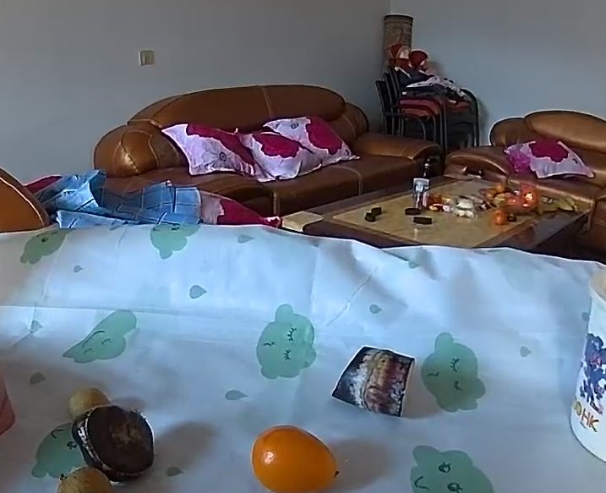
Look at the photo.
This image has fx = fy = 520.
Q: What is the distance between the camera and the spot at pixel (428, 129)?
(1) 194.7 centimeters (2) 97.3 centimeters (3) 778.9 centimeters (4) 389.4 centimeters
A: (4) 389.4 centimeters
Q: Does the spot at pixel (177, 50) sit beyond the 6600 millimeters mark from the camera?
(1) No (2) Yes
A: (1) No
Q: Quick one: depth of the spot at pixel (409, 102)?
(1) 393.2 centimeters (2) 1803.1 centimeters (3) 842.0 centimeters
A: (1) 393.2 centimeters
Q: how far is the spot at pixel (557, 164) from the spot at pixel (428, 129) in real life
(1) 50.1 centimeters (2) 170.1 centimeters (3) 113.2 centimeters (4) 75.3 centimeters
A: (3) 113.2 centimeters
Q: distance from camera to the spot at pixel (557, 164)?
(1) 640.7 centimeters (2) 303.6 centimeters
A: (2) 303.6 centimeters
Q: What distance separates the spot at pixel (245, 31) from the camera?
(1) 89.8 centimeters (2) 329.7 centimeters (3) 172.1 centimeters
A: (2) 329.7 centimeters
